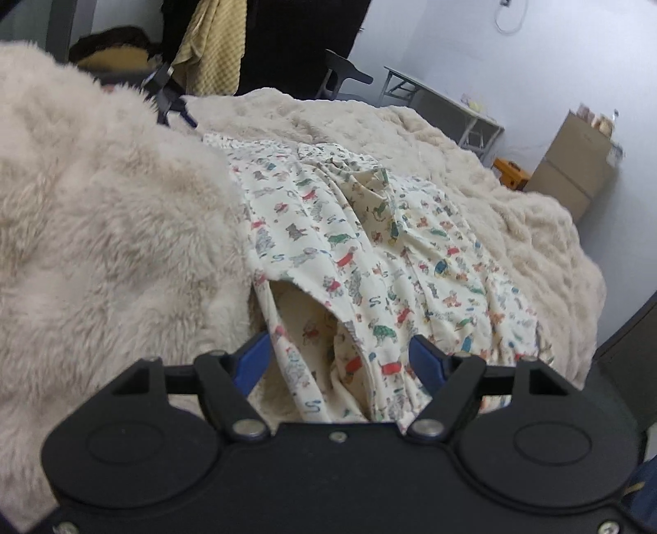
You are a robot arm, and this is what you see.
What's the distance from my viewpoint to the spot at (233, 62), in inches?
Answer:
51.2 in
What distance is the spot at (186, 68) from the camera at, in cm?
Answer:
127.8 cm
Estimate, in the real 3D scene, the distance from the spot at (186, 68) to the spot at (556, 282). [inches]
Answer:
74.2 in
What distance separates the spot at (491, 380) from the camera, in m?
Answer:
0.080 m
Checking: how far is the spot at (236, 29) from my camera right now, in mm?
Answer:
1176 mm
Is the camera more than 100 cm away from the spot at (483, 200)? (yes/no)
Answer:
no
